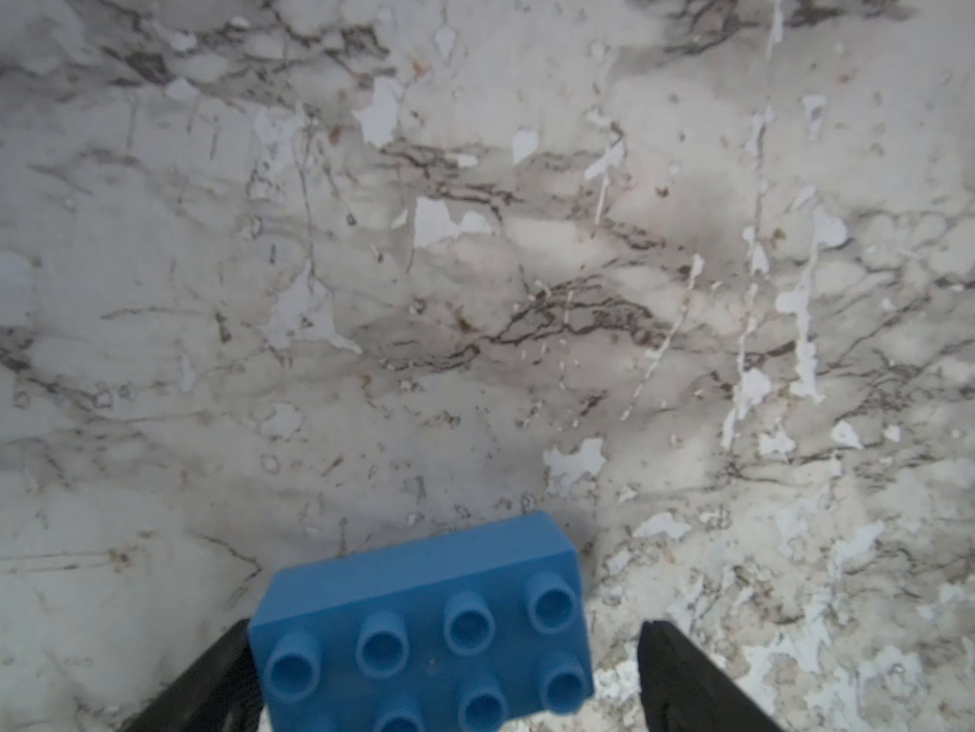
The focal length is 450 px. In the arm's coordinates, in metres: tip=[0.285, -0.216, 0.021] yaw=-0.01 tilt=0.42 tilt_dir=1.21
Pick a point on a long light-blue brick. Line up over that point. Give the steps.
Long light-blue brick: at (426, 640)
Going straight down, the gripper lands at: (448, 638)
Error right in the image ≈ -0.006 m
Error up in the image ≈ 0.008 m
Image right, in the arm's axes = (cos(yaw), sin(yaw)) = (cos(-0.01), sin(-0.01)) = (1.000, -0.010)
Image up, in the arm's axes = (-sin(yaw), cos(yaw)) = (0.010, 1.000)
Move = error right × image right + error up × image up = -0.006 × (1.000, -0.010) + 0.008 × (0.010, 1.000) = (-0.006, 0.008) m
Goal = tip + move = (0.285, -0.216) + (-0.006, 0.008) = (0.279, -0.208) m
Distance to move = √((-0.006)² + 0.008²) = 0.010 m
Lined up before the move (within 0.02 m)? 0.010 < 0.02, so yes
